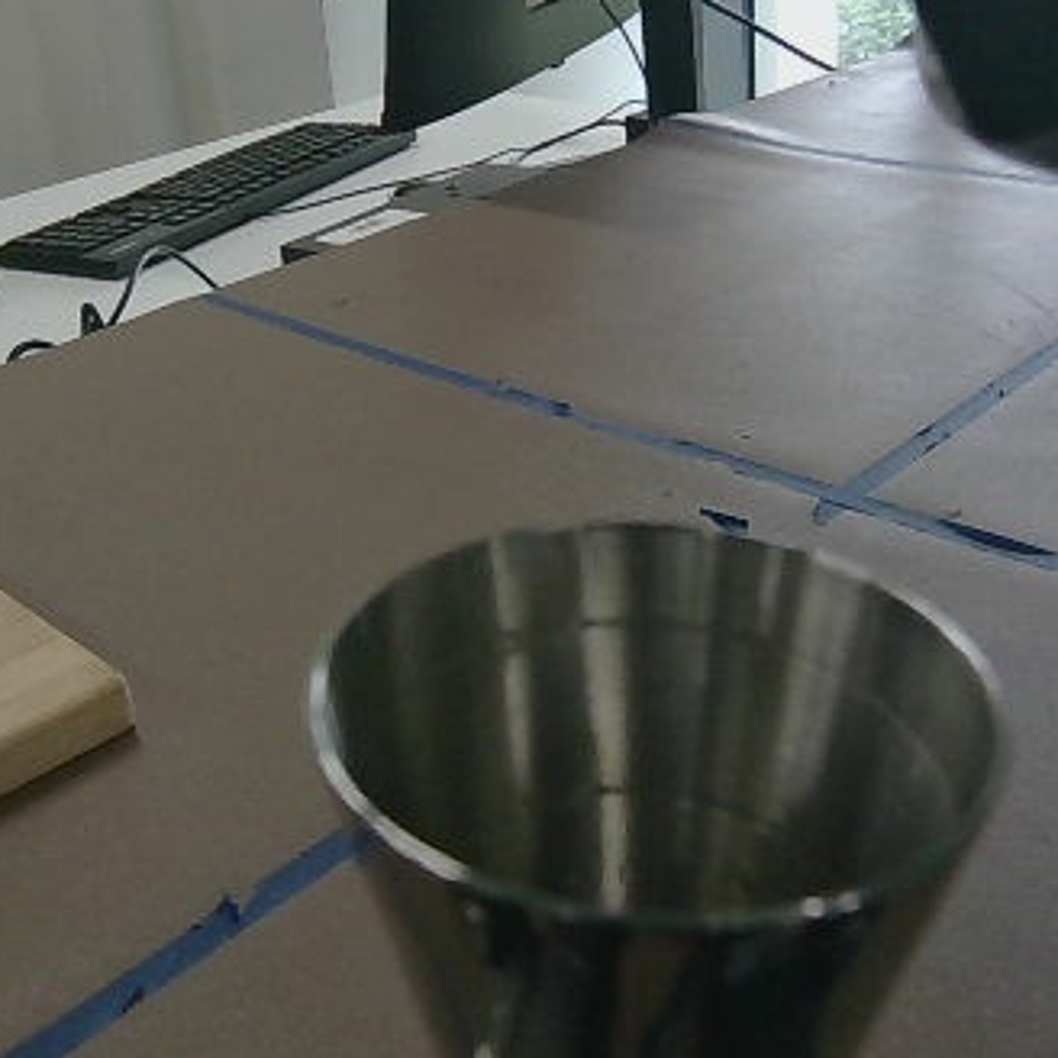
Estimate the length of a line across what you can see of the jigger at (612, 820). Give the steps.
Physical size ≈ 4.5 cm
Edges: (353, 820), (978, 820)
Size in the image = 978 − 353 = 625 px
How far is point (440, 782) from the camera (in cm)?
14.0
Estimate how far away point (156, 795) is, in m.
0.407
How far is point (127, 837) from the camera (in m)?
0.392
